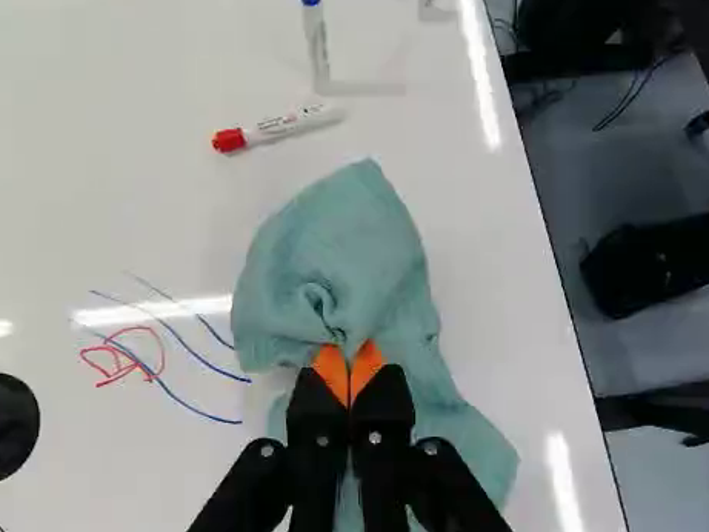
**Along the viewing direction, how far away is the tabletop at pixel (133, 94) (metres)? Use a full sentence.**
The camera sees the tabletop at pixel (133, 94) at a depth of 0.372 m.

**Tell me the distance between point (669, 346) and the tabletop at pixel (133, 94). [metres] Use a full sentence.**
The Euclidean distance from point (669, 346) to the tabletop at pixel (133, 94) measures 1.436 m.

**What's the camera depth reading for point (488, 257) (metres)? Use a full sentence.**
Along the camera's viewing axis, point (488, 257) is 0.334 m out.

**distance from camera to point (85, 123) (metres)? Use a full sentence.**
The distance between the camera and point (85, 123) comes out to 0.363 m.

**ok so point (595, 143) and point (580, 445), which one is further away from the camera in this shot
Use a full sentence.**
Depth comparison of point (595, 143) and point (580, 445): the farther is point (595, 143).

**What's the z-distance of point (475, 292) from the camera (metres)? Use a full sentence.**
Point (475, 292) has a depth from the camera of 0.325 m.

**Distance of point (669, 346) from camera < 2 m? (Y/N)**
Y

